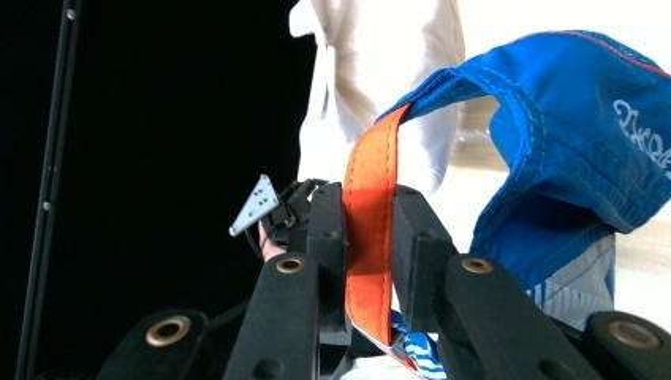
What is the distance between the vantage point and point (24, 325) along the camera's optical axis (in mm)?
973

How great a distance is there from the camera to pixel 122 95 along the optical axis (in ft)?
3.322

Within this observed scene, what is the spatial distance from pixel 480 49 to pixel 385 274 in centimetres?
40.3

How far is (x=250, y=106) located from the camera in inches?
49.45

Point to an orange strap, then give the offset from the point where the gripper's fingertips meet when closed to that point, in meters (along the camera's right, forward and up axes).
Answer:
(369, 238), offset (0.001, -0.012, -0.008)

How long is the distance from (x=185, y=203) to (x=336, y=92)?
1066mm

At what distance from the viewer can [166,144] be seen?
110.6 cm

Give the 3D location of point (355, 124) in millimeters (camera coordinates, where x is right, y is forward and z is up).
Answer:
(15, 262, 50)

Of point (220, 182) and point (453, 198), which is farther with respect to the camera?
point (220, 182)

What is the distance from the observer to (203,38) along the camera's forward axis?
111.8cm

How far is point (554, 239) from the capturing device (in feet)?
0.395

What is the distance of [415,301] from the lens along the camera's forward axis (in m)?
0.078

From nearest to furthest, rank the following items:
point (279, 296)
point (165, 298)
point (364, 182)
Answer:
point (279, 296), point (364, 182), point (165, 298)

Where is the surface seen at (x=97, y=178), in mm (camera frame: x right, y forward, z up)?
(-703, 1011, 34)

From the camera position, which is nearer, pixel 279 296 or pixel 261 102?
pixel 279 296

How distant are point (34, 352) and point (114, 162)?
0.594 m

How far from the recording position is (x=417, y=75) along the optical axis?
244 millimetres

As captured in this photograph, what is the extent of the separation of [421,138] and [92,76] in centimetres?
106.7

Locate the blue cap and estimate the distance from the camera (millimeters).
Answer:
[570, 119], 92 millimeters

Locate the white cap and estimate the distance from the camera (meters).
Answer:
(380, 78), 0.254 meters
